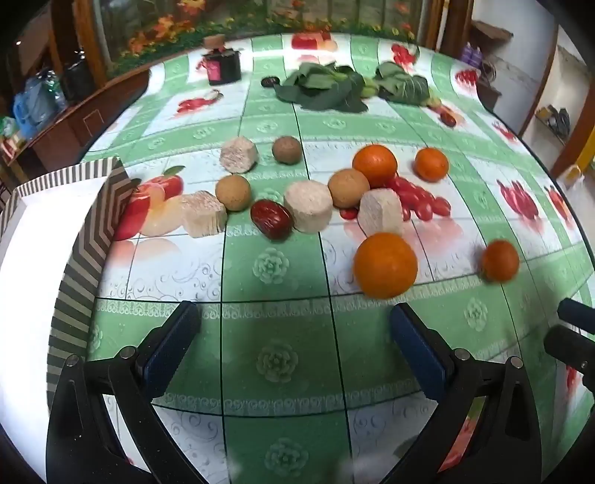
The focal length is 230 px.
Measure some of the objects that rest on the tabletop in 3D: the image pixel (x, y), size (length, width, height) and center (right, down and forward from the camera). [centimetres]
1. orange fruit: [385, 266]; [3.0, 2.6, 3.1]; [4.1, 1.6, 10.9] cm
2. red date: [273, 219]; [2.6, 1.6, 1.9]; [-1.6, -1.1, 13.2] cm
3. white yam chunk: [203, 215]; [2.9, 2.4, 1.8]; [-5.8, -1.8, 13.6] cm
4. white yam chunk: [309, 203]; [2.7, 2.6, 1.9]; [0.6, -2.0, 13.8] cm

